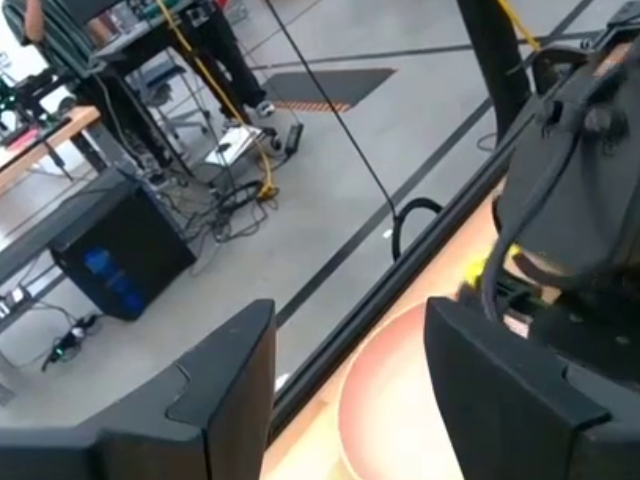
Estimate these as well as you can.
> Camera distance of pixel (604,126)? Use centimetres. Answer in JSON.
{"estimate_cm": 19.9}
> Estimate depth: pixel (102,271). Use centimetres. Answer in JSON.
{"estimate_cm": 236.8}
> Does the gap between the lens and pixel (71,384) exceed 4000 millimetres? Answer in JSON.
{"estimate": false}
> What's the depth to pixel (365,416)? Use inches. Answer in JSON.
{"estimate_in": 17.1}
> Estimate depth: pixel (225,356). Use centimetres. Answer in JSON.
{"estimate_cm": 7.5}
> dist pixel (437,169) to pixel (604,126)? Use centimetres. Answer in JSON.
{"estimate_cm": 219.7}
